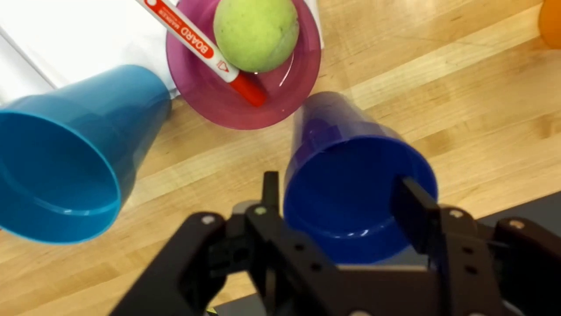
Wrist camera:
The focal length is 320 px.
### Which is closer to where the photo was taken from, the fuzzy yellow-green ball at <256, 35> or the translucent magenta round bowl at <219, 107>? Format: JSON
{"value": "fuzzy yellow-green ball"}

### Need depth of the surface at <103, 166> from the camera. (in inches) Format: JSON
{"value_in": 10.0}

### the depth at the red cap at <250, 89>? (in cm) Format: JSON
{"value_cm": 27.6}

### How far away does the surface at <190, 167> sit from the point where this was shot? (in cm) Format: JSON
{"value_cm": 33.8}

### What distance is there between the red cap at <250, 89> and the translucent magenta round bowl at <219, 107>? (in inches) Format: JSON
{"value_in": 1.2}

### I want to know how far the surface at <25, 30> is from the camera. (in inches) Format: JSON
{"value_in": 11.1}

